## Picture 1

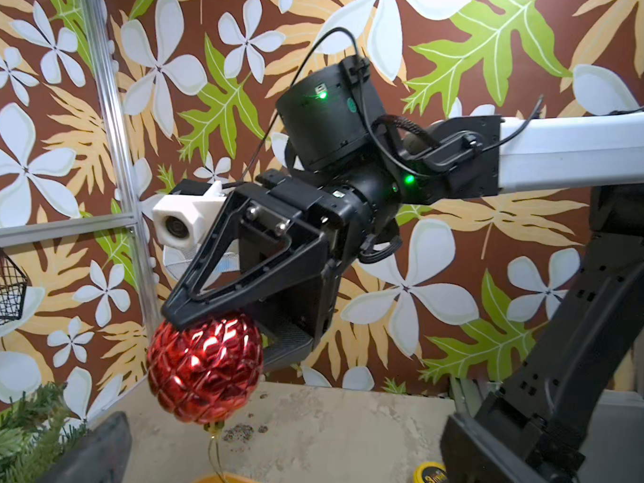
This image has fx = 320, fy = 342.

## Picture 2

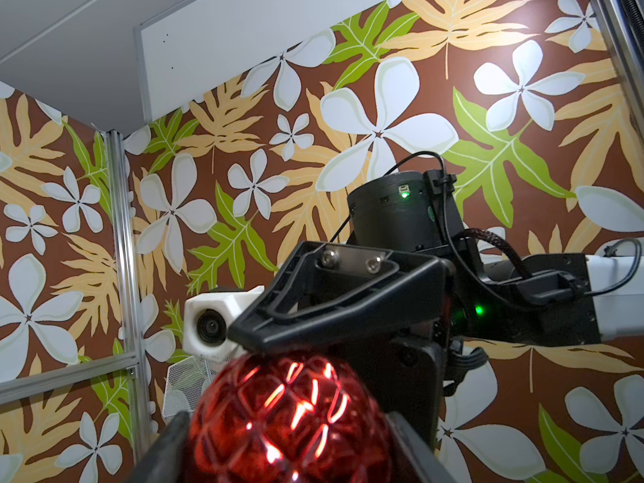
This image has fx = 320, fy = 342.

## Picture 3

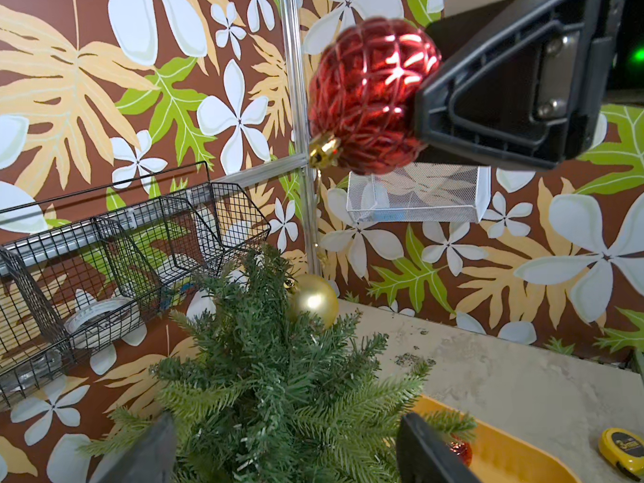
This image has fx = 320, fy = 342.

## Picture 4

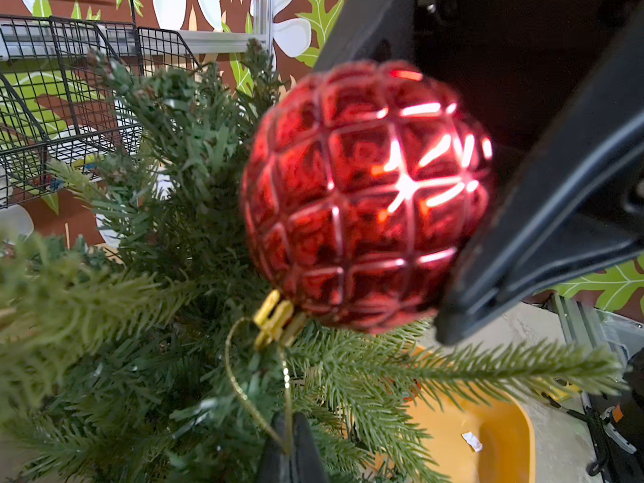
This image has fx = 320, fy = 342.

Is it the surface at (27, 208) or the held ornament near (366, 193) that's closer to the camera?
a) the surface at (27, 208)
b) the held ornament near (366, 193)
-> b) the held ornament near (366, 193)
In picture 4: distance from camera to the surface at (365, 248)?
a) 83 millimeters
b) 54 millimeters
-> b) 54 millimeters
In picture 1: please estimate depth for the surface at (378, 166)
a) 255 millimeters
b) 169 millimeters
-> a) 255 millimeters
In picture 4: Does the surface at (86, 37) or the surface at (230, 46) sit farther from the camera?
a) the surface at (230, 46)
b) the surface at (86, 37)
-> a) the surface at (230, 46)
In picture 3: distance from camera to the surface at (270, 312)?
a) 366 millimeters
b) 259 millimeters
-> b) 259 millimeters
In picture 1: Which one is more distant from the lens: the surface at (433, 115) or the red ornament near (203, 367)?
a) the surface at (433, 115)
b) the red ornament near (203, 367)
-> a) the surface at (433, 115)
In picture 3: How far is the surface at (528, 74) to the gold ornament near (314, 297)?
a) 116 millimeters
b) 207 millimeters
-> b) 207 millimeters
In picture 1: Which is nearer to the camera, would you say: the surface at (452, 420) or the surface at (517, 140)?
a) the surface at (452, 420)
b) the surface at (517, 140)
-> a) the surface at (452, 420)
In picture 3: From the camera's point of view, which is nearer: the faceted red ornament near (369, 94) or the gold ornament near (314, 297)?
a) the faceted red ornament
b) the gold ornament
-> a) the faceted red ornament
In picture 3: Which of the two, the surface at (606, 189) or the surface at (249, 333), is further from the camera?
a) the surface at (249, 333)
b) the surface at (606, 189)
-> b) the surface at (606, 189)
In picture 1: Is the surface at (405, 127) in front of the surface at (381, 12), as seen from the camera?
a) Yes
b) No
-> a) Yes
